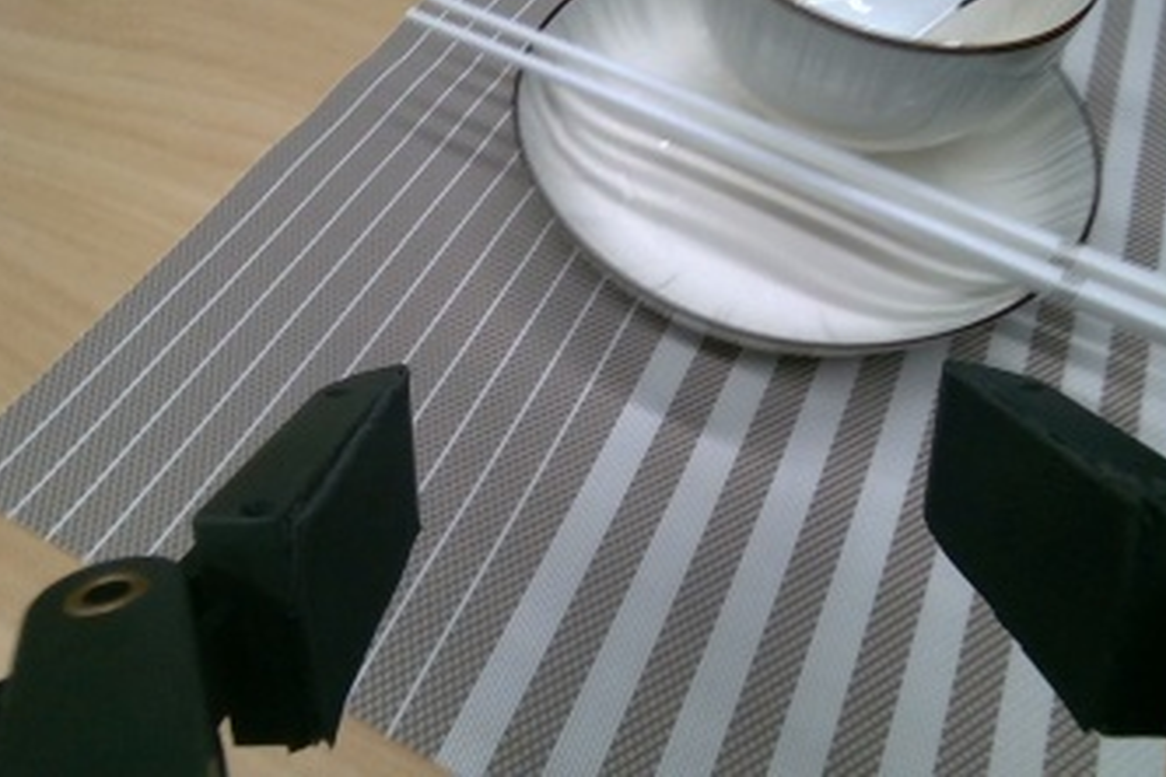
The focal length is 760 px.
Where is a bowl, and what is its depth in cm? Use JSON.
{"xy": [891, 92], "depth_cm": 20.1}
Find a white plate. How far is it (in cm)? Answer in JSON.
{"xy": [698, 236], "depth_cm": 24.3}
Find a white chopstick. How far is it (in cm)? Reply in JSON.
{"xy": [1118, 292], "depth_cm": 20.2}
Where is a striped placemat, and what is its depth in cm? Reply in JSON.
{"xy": [684, 607], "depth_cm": 18.9}
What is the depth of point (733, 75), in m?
0.233
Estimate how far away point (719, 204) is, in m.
0.250
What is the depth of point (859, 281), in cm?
23.6
